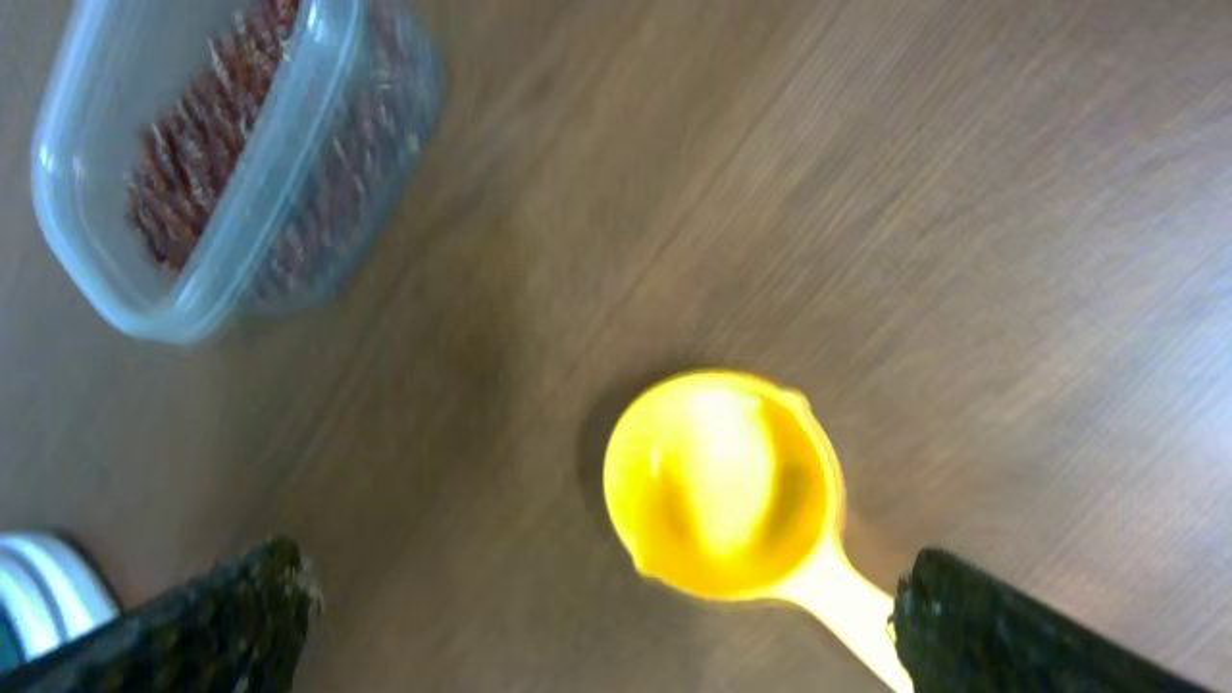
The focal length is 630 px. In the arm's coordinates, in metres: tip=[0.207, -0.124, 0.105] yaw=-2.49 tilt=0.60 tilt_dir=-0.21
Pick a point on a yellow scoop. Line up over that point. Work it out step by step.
Yellow scoop: at (720, 464)
Going straight down, the gripper lands at: (756, 461)
Offset right in the picture ≈ -0.010 m
Offset up in the picture ≈ -0.002 m
Picture right, in the arm's axes = (cos(yaw), sin(yaw)) = (cos(-2.49), sin(-2.49)) = (-0.795, -0.606)
Picture up, in the arm's axes = (-sin(yaw), cos(yaw)) = (0.606, -0.795)
Move = offset right × picture right + offset up × picture up = -0.010 × (-0.795, -0.606) + (-0.002) × (0.606, -0.795) = (0.007, 0.008) m
New position = tip + move = (0.207, -0.124) + (0.007, 0.008) = (0.214, -0.116) m
Distance to move = √(0.007² + 0.008²) = 0.011 m
Lined up already (within 0.02 m)? 0.011 < 0.02, so yes
